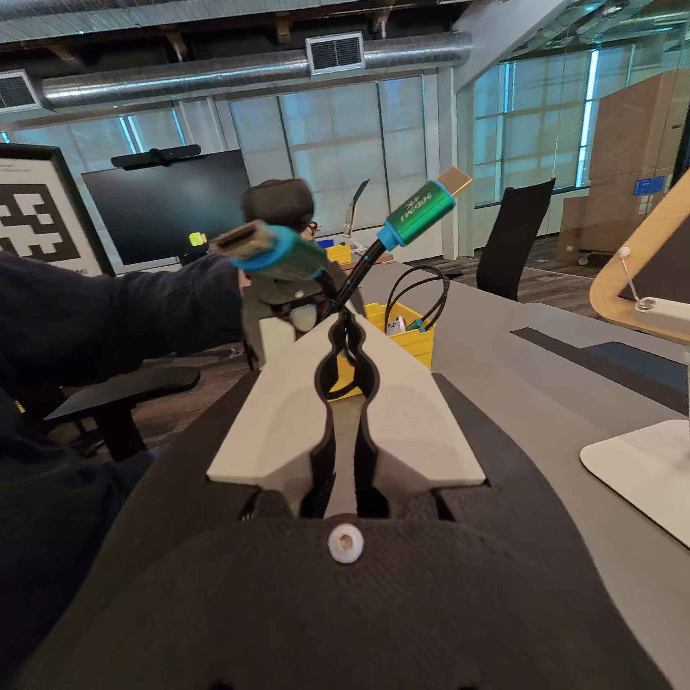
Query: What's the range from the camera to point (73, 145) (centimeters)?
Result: about 402.4 centimeters
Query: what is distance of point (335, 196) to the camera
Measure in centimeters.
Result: about 488.5 centimeters
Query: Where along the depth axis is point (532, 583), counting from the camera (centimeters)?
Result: about 4.5 centimeters
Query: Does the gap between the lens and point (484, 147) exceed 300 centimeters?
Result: yes
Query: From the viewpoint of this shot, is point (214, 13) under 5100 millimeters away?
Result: yes
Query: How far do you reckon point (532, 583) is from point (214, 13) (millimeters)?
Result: about 3876 millimeters
